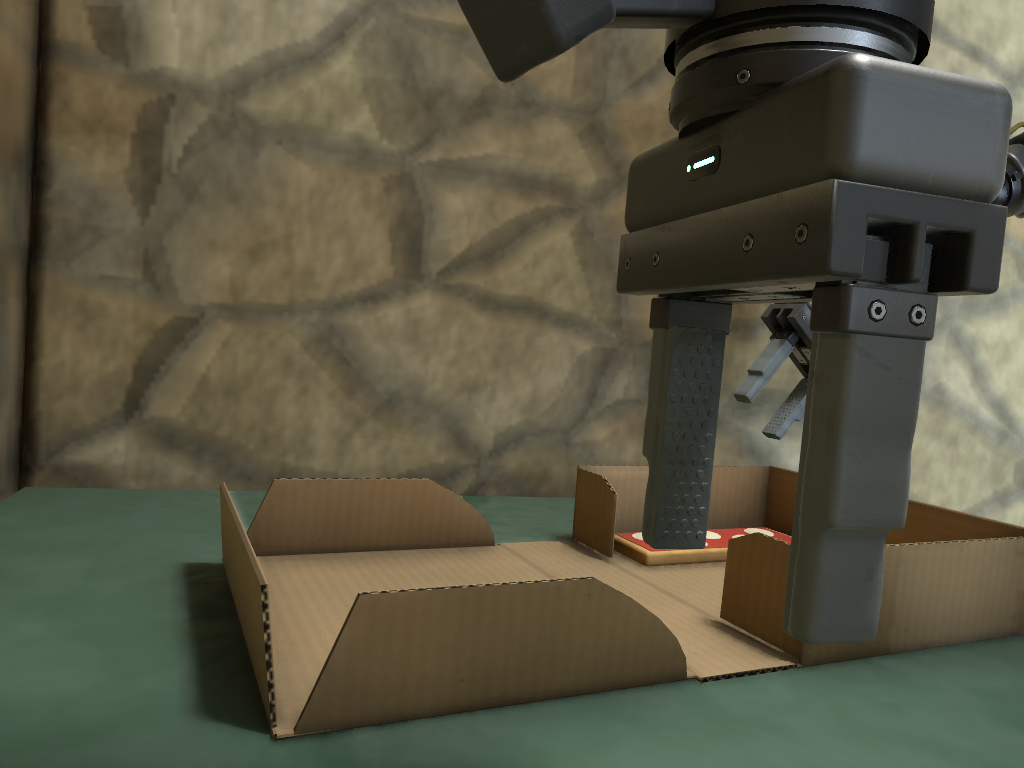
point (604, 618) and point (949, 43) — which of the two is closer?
point (604, 618)

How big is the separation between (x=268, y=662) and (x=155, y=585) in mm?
189

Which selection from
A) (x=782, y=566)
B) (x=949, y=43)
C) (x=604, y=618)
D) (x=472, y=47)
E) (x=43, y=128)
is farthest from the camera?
(x=949, y=43)

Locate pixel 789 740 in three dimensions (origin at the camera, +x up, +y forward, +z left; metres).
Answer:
(-0.153, 0.326, -0.119)

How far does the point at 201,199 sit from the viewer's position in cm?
72.5

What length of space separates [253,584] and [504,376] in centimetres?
52.0

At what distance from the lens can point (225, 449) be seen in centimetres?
74.8

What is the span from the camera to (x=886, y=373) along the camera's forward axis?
0.172 metres

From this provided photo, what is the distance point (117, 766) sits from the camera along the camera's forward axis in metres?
0.268

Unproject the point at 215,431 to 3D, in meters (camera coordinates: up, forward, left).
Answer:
(-0.047, 0.744, 0.290)

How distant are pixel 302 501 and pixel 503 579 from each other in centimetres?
14.6

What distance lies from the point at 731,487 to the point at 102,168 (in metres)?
0.645

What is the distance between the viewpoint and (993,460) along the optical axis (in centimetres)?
104.0

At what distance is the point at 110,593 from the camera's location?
1.411 feet

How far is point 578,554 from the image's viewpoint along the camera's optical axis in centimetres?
58.1

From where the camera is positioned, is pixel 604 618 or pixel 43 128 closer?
pixel 604 618

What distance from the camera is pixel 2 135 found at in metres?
0.619

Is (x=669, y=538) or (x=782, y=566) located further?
(x=782, y=566)

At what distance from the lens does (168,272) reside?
72.1 centimetres

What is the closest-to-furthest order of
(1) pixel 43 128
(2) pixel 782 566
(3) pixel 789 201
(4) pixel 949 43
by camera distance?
(3) pixel 789 201
(2) pixel 782 566
(1) pixel 43 128
(4) pixel 949 43

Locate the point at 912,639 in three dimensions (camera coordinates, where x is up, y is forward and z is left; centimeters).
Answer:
(-14.8, 44.0, -23.2)

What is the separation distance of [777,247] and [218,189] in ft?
2.193

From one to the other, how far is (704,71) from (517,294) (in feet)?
2.057
